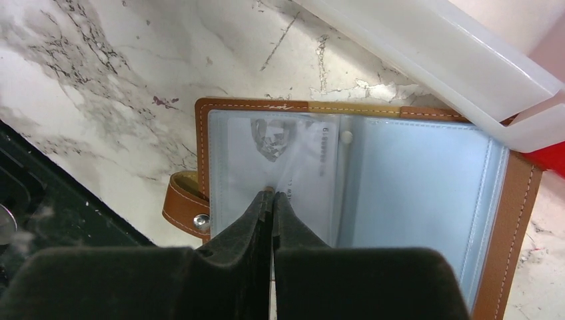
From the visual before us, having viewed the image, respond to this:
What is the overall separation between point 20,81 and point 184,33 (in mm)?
102

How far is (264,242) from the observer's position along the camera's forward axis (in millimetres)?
94

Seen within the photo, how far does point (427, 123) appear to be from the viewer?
0.444ft

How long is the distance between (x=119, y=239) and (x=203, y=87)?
11.2cm

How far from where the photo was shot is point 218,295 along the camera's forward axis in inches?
1.86

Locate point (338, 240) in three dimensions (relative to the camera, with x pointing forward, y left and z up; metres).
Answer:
(0.158, -0.030, -0.043)

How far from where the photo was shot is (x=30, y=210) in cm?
17.7

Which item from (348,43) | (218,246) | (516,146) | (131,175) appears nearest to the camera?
(218,246)

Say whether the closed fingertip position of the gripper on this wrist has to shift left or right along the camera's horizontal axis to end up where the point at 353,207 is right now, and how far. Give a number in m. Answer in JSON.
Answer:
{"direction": "right", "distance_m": 0.041}

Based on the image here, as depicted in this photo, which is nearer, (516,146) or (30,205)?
(516,146)

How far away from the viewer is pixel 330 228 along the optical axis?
0.507ft

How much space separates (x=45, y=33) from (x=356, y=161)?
0.18 meters

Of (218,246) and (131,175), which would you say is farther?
(131,175)

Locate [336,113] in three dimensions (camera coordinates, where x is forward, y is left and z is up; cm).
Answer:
(14.1, -2.6, 2.4)

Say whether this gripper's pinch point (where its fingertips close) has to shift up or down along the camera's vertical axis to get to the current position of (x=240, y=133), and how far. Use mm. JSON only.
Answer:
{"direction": "up", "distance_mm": 34}

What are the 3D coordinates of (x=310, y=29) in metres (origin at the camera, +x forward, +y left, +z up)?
(0.136, -0.012, 0.063)

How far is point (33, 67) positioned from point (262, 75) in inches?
5.08

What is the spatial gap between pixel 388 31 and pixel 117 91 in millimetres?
138

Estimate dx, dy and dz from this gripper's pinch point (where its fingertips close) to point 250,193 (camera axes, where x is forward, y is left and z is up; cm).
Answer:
(0.6, 1.3, 0.2)

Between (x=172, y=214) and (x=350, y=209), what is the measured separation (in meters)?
0.10

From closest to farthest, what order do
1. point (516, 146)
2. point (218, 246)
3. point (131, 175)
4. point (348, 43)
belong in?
1. point (218, 246)
2. point (516, 146)
3. point (348, 43)
4. point (131, 175)

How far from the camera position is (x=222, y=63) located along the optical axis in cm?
14.5

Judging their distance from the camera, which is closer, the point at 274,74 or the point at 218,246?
the point at 218,246

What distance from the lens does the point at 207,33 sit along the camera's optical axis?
0.14m

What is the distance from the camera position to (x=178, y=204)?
15.7 cm

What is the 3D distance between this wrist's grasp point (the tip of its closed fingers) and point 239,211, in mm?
23

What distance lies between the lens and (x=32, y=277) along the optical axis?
32 mm
